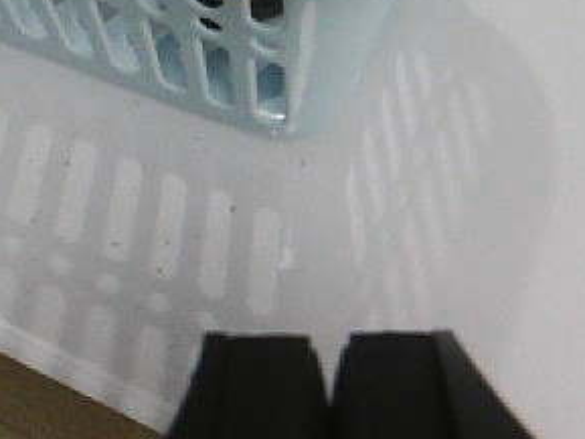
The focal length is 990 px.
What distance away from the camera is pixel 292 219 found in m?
0.385

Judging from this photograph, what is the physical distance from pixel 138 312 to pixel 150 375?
24 millimetres

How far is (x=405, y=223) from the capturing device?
1.266 feet

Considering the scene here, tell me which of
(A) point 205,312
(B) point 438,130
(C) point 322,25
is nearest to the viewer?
(C) point 322,25

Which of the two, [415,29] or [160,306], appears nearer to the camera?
[160,306]

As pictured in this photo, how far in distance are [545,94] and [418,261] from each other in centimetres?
9.3

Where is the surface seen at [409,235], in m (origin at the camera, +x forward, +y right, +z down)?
(0.384, 0.045, 0.006)

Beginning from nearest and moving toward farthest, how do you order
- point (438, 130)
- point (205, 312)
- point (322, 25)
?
1. point (322, 25)
2. point (205, 312)
3. point (438, 130)

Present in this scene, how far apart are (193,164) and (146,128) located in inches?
0.97

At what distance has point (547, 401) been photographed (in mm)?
364

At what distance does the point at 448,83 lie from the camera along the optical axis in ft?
1.342

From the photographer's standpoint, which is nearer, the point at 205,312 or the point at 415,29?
the point at 205,312

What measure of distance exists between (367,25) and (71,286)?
0.150m

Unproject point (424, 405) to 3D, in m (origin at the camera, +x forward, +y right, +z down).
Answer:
(0.101, 0.013, 0.019)

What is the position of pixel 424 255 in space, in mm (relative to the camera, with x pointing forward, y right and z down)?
(382, 50, 14)

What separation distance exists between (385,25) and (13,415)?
0.844 meters

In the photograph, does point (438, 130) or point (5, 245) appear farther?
point (438, 130)

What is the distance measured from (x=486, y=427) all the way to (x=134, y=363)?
282 millimetres

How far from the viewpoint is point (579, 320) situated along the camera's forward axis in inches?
14.77

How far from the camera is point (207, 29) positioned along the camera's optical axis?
31.7 centimetres

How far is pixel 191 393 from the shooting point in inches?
4.08

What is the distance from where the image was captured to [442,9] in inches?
16.61

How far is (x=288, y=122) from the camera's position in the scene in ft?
1.215
